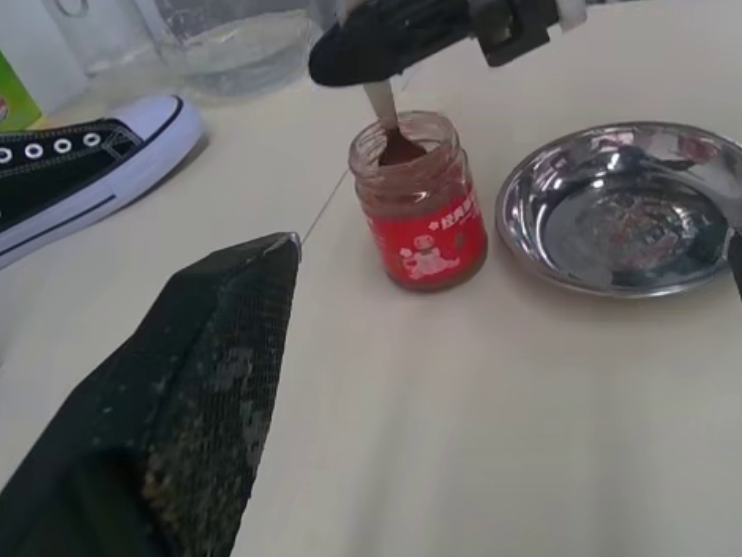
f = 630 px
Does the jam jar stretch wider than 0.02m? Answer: yes
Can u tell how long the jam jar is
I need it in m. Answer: 0.097m
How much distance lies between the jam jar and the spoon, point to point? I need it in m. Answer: 0.047m
